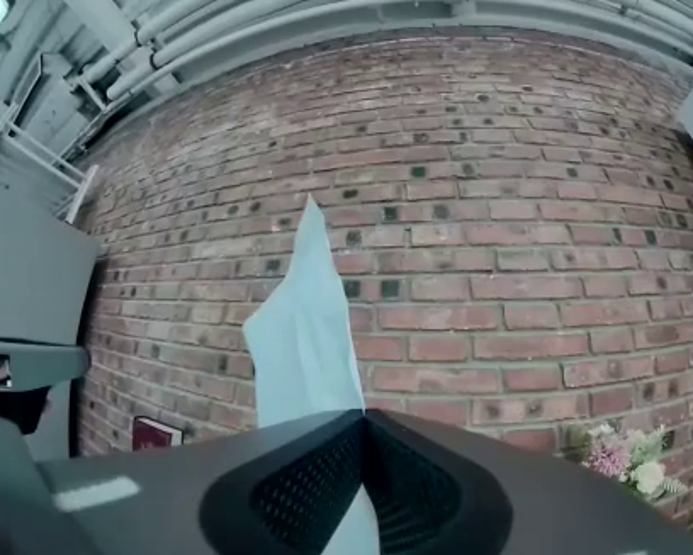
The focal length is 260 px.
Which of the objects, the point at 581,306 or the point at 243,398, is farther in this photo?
the point at 243,398

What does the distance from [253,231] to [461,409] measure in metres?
0.620

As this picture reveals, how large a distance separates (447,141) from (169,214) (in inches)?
35.55

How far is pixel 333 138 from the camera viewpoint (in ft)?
2.266

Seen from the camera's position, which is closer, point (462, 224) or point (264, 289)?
point (462, 224)

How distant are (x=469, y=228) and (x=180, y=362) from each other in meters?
0.761

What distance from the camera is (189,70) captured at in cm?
129.5

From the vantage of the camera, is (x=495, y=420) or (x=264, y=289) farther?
(x=264, y=289)

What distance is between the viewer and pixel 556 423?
1.099 ft

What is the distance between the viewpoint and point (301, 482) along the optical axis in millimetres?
67

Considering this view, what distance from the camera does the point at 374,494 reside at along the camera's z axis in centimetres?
9.1

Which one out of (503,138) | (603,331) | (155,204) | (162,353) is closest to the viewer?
(603,331)

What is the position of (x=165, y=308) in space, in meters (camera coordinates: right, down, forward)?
(-0.518, 0.084, 0.656)

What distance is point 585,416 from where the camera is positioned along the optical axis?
1.048ft

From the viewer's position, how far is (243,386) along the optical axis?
520 millimetres

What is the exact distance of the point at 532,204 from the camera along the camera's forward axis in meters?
0.477

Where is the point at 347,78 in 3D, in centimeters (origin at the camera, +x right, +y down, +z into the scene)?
(-0.8, -71.4, 79.3)

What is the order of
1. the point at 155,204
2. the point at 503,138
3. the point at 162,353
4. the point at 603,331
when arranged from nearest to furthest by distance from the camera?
the point at 603,331 < the point at 503,138 < the point at 162,353 < the point at 155,204

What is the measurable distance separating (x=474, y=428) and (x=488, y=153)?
0.616 metres

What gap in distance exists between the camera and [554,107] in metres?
0.544

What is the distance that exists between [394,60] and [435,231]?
0.759 metres

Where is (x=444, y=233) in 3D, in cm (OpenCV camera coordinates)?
(20.4, -9.4, 51.1)

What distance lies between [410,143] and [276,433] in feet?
2.285
